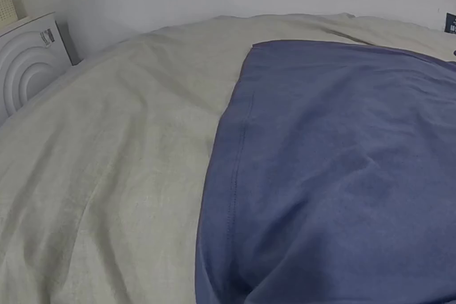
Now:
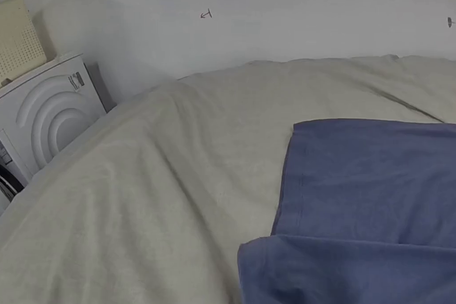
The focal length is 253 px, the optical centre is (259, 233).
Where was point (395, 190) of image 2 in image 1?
[332, 71]
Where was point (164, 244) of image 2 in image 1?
[143, 108]
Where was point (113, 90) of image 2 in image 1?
[81, 48]
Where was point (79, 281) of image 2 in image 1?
[63, 150]
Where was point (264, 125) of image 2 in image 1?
[227, 47]
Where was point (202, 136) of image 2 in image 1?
[173, 56]
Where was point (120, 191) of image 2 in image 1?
[100, 95]
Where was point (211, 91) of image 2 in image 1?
[179, 35]
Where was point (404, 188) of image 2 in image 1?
[339, 71]
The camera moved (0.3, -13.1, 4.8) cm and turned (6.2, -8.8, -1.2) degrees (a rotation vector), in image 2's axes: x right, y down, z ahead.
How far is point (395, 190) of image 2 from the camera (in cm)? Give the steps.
In image 1: (332, 71)
Lens distortion: too large to triangulate
Depth by eye ≈ 22.7 cm
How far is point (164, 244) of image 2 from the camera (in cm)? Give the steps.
In image 1: (143, 108)
Lens distortion: too large to triangulate
Depth by eye ≈ 24.0 cm
